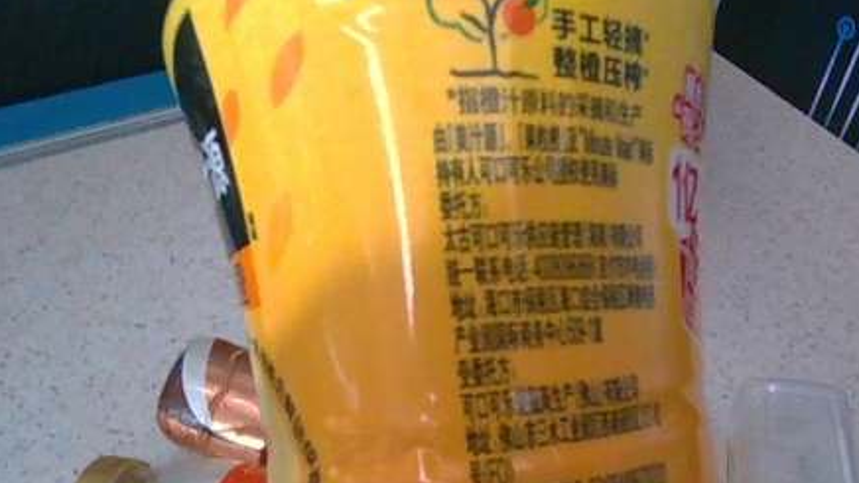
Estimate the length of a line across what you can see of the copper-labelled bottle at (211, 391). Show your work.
Actual size ≈ 5.9 cm
Endpoints: (211, 338), (211, 456)
Size in pixels = 456 - 338 = 118 px
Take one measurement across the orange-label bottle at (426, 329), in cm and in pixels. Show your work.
Actual size ≈ 4.2 cm
Endpoints: (253, 340), (696, 313)
Size in pixels = sqrt((696 - 253)^2 + (340 - 313)^2) = 444 px
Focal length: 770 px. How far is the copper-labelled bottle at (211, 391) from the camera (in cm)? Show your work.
Distance = focal length * actual size / size in pixels = 770 * 5.9 / 118 = 38.5 cm
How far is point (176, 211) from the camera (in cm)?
55.0
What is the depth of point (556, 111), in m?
0.065
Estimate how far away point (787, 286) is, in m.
0.540
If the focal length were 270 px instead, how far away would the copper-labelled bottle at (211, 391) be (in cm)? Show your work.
Distance = focal length * actual size / size in pixels = 270 * 5.9 / 118 = 13.5 cm
